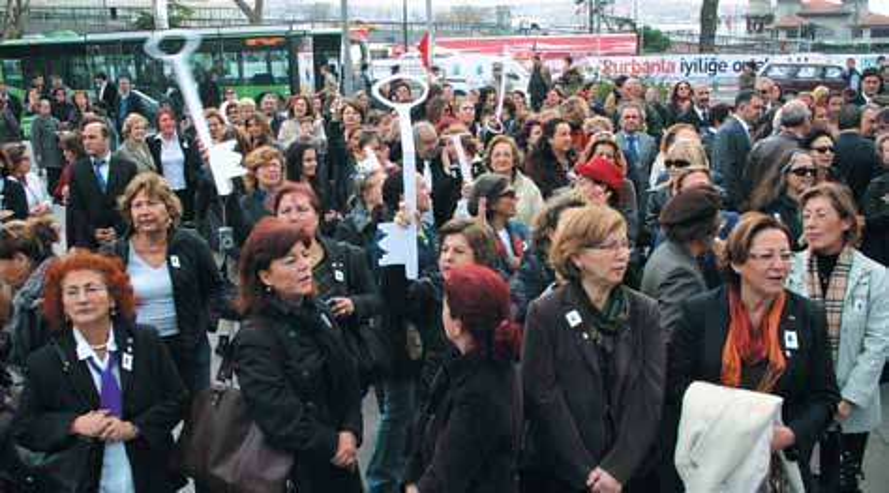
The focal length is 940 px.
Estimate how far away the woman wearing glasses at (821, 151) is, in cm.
655.9
